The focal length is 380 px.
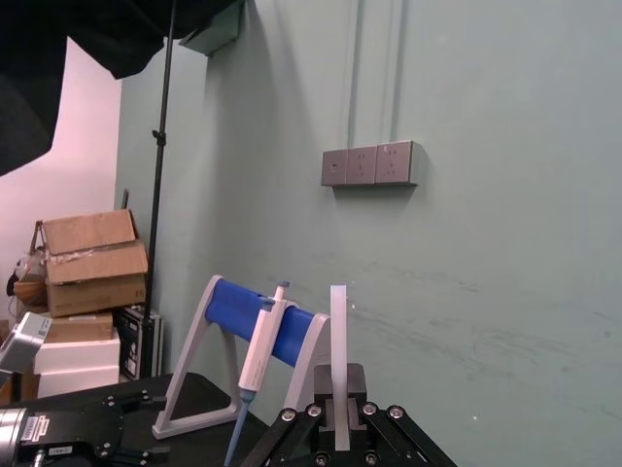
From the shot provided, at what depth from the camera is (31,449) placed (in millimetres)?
397

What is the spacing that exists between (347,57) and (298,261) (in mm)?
542

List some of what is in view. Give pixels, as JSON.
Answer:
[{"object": "rod", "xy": [339, 331]}]

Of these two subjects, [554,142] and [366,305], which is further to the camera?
[366,305]

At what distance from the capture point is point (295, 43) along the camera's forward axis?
3.634 feet

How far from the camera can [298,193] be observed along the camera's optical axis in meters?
1.075

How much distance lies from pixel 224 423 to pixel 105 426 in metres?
0.294

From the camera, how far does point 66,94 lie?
7.237ft

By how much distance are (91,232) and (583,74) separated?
179.4 cm

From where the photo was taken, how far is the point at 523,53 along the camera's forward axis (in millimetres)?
659

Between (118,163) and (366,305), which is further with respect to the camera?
(118,163)

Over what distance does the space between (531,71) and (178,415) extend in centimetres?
88.0

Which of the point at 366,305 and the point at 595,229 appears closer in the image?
the point at 595,229

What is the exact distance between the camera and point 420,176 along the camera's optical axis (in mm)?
794

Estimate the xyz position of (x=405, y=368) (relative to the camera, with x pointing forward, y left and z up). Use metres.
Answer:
(0.801, -0.191, -0.270)

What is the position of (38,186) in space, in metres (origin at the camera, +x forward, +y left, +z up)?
(2.167, 1.580, 0.305)

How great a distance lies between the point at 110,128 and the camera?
236.4 cm

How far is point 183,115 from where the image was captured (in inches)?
65.23
